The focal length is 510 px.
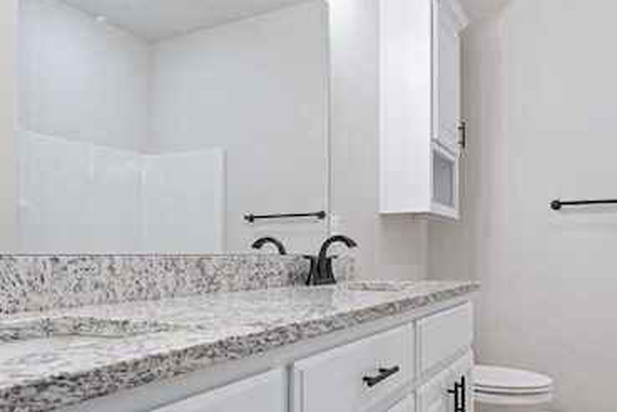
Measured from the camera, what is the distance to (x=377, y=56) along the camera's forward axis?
2.34 meters

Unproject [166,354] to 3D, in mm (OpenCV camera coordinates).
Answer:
(-142, 152, 528)

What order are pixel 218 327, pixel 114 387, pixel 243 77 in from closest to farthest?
pixel 114 387 → pixel 218 327 → pixel 243 77

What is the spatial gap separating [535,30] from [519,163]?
700mm

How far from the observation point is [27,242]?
1013mm

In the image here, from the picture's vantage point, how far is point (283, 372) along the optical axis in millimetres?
717

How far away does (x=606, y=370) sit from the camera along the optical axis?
7.42 feet

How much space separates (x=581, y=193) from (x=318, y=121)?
1.45 meters

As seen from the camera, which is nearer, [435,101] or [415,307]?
[415,307]

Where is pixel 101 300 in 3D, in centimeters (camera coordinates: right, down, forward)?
(-42, 20, 109)

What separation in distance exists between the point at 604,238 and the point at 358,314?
1.97m

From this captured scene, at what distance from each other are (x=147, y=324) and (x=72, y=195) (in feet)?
1.47

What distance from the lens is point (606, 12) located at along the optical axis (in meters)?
2.43

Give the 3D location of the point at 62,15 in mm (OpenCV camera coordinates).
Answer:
(-493, -383, 1149)

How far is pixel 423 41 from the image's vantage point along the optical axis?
223 cm

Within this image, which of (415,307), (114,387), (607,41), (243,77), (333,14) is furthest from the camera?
(607,41)

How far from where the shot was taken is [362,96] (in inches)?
86.1

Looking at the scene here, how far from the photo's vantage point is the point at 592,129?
2400 mm

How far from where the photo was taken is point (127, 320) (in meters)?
0.83

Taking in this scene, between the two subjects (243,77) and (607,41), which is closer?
(243,77)

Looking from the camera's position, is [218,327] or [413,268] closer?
[218,327]

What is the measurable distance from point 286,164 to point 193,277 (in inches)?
21.9

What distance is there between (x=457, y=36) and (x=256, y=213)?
5.28 ft
